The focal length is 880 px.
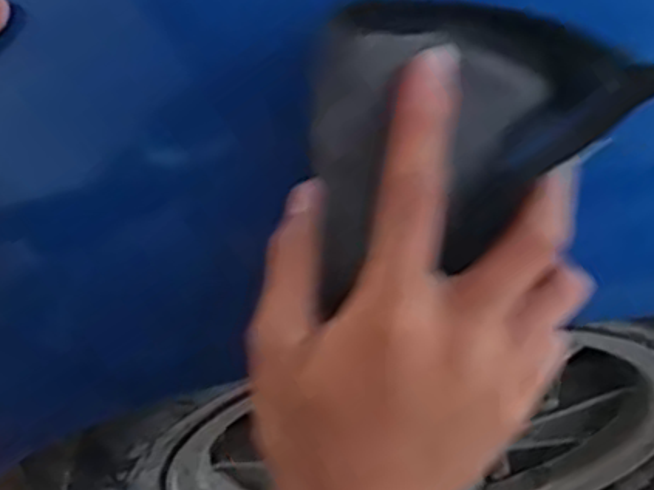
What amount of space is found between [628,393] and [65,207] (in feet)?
1.601

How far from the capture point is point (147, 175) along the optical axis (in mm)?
442

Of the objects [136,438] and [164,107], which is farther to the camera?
[136,438]

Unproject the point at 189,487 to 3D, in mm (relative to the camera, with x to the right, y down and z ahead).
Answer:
(-106, 188, 684)

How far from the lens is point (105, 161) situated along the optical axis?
1.467ft

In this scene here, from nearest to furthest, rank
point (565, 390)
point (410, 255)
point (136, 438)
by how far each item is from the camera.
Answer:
point (410, 255) → point (136, 438) → point (565, 390)

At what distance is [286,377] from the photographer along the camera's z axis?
30.3 centimetres

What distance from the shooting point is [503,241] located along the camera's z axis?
29.8 centimetres

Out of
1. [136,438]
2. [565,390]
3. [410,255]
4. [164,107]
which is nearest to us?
[410,255]

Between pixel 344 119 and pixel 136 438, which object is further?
pixel 136 438

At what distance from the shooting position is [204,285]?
439mm

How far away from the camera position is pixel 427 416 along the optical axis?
29.8 cm

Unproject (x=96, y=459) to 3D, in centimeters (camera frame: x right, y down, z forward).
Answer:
(-15.1, 14.1, 58.2)

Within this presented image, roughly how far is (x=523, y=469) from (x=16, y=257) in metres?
0.544

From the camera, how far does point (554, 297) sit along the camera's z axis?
31.4 cm

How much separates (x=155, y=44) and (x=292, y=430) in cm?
23.6

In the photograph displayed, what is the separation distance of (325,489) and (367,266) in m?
0.078

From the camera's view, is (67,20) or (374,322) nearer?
(374,322)

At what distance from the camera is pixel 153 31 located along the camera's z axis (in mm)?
451

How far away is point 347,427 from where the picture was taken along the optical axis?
297 millimetres

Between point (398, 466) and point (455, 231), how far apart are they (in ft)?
0.272

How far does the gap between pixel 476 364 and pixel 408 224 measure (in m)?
0.056

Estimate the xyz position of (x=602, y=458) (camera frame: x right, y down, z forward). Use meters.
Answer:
(0.249, 0.193, 0.780)
